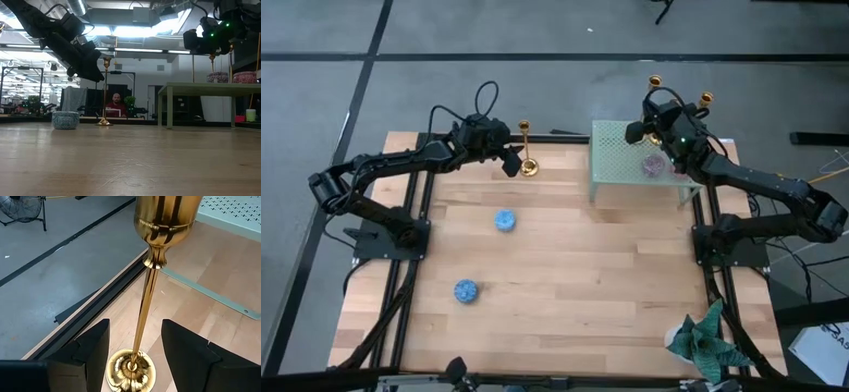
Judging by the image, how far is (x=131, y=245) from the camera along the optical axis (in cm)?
179.5

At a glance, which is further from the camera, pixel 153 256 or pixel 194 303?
pixel 194 303

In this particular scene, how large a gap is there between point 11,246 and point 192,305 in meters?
1.967

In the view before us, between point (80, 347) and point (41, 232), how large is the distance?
216.8 centimetres

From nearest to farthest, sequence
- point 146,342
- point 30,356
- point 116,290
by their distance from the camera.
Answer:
point 30,356, point 146,342, point 116,290

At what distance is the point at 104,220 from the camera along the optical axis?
6.850ft

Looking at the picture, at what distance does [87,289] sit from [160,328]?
1179mm

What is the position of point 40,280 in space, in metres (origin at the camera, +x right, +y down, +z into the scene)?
(-0.754, -0.112, 1.434)

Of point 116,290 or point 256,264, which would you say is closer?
point 116,290

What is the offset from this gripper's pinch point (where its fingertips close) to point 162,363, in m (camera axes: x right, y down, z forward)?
(0.043, 0.078, 0.142)

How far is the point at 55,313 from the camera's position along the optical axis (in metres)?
1.244

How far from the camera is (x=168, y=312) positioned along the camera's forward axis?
30.9cm

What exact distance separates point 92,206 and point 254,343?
2.480 meters

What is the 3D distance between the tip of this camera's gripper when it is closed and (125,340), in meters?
0.169

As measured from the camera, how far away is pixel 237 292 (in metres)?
0.348

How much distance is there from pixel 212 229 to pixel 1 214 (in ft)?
8.192

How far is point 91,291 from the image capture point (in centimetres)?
138.7

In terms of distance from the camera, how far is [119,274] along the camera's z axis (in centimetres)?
34.2

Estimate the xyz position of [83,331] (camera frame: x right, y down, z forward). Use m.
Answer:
(-0.076, 0.059, 0.276)

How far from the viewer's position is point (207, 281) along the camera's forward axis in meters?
0.361

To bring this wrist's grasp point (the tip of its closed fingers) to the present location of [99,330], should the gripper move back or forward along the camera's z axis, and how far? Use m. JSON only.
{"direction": "back", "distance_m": 0.025}

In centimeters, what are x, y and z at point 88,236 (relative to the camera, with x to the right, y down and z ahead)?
(-45.1, -60.7, 185.9)

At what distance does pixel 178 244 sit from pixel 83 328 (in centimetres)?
30.4

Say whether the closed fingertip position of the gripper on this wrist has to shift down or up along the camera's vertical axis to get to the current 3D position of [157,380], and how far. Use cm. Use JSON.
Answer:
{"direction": "down", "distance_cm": 9.6}

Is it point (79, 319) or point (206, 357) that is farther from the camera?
point (79, 319)

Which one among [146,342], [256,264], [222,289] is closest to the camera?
[146,342]

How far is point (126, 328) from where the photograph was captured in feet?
0.932
